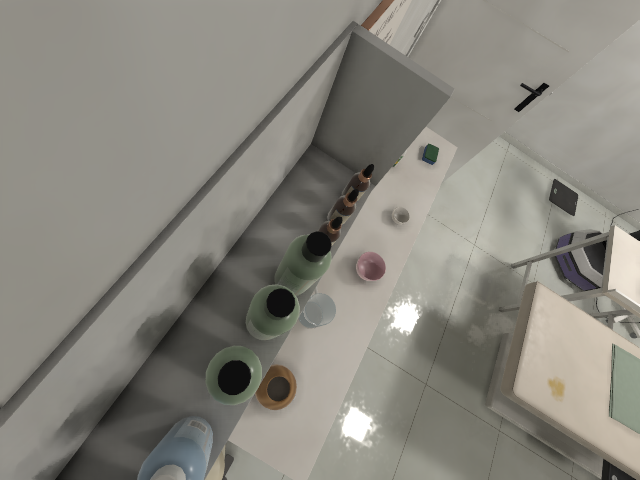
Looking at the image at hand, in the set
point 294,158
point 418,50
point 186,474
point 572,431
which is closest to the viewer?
point 186,474

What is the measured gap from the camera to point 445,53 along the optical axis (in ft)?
6.019

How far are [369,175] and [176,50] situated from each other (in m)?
0.369

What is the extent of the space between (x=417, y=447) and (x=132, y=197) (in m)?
2.317

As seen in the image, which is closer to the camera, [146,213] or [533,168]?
[146,213]

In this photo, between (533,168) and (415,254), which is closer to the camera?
(415,254)

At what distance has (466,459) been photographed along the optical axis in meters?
1.999

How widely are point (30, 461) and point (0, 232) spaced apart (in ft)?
0.816

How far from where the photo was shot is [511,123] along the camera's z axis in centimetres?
203.1

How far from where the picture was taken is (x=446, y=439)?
6.593 ft

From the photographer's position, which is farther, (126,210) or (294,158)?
(294,158)

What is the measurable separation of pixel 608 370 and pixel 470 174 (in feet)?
5.775

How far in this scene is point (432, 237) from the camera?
2518mm

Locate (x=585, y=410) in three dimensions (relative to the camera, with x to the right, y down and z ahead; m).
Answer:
(1.344, 0.863, 1.585)

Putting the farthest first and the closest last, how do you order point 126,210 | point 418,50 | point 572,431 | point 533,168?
point 533,168 > point 418,50 > point 572,431 > point 126,210

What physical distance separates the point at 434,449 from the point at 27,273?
7.880 feet

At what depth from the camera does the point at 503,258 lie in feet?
8.629

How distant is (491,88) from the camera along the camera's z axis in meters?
1.898

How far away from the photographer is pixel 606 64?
2.319 m

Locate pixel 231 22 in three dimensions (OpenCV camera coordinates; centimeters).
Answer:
(-4.8, -11.8, 17.0)

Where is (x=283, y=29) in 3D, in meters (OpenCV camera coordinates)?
(-0.027, -0.155, 0.231)

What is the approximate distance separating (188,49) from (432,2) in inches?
63.94

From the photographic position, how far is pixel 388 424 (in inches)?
76.80
